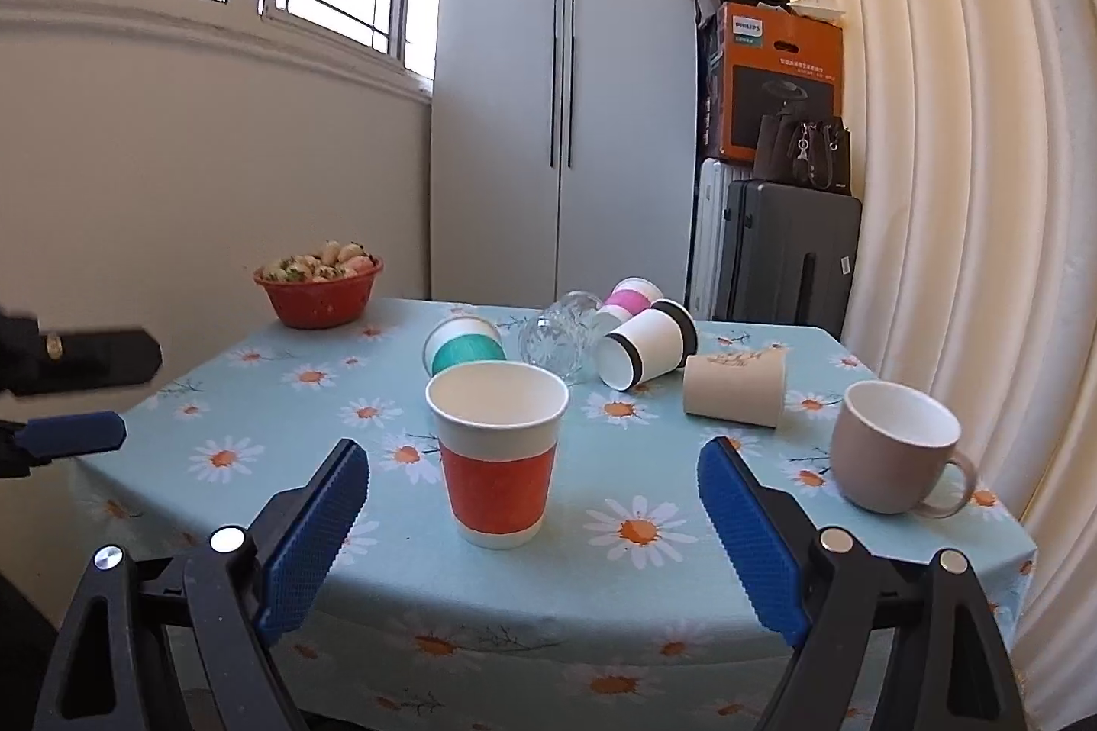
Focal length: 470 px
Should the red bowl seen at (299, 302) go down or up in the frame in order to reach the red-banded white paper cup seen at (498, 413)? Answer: down
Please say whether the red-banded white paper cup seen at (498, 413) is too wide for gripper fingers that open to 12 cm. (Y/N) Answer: N
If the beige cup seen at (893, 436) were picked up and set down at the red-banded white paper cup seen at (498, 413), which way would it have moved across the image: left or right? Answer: left
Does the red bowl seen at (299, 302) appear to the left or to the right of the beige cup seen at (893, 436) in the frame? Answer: left
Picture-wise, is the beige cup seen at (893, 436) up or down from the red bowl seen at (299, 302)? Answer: down
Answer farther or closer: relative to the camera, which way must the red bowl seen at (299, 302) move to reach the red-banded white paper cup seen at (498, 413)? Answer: closer
